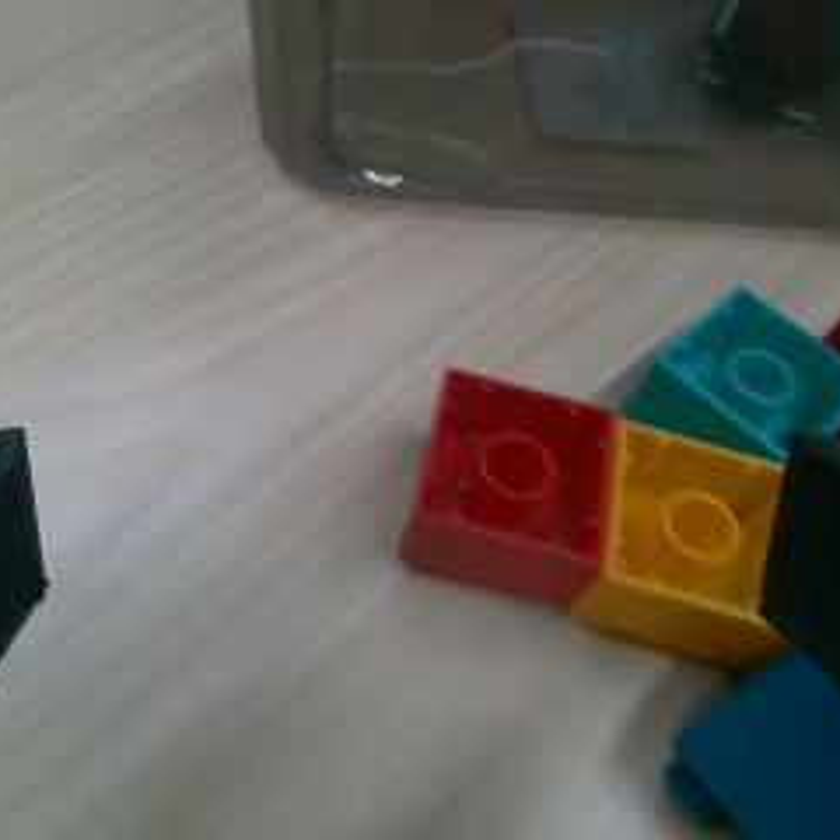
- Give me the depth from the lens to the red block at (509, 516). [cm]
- 13.1 cm.
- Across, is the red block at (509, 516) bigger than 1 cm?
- Yes.
